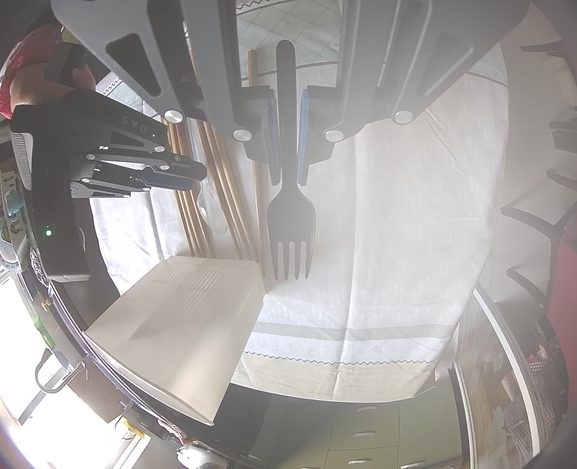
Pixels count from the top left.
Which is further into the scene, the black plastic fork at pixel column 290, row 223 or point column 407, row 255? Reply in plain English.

In terms of distance to the camera, between the black plastic fork at pixel column 290, row 223 and point column 407, row 255 the larger belongs to point column 407, row 255.

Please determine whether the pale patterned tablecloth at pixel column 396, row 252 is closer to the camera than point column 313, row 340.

yep

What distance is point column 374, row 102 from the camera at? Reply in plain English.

Point column 374, row 102 sits 6.5 centimetres from the camera.

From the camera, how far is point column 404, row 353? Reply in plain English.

In camera coordinates, point column 404, row 353 has a depth of 23.5 centimetres.

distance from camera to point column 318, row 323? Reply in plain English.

Point column 318, row 323 sits 24.5 centimetres from the camera.

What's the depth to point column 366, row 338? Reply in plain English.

Point column 366, row 338 lies at roughly 23.9 centimetres from the camera.

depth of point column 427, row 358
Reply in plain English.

Seen from the camera, point column 427, row 358 lies at a depth of 22.7 centimetres.

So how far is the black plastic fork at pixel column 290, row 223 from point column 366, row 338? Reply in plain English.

The direct distance between the black plastic fork at pixel column 290, row 223 and point column 366, row 338 works out to 19.8 centimetres.

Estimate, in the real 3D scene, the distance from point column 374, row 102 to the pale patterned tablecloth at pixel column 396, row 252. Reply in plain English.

Between point column 374, row 102 and the pale patterned tablecloth at pixel column 396, row 252, the distance is 16.0 centimetres.

